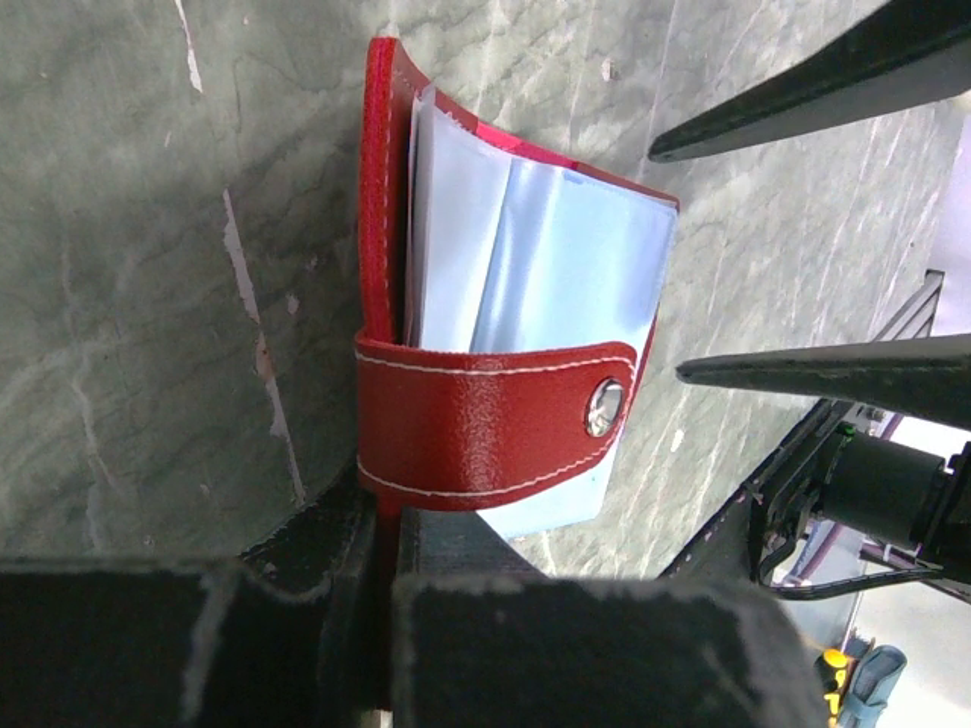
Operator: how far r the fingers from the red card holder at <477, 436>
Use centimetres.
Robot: ~6.3 cm
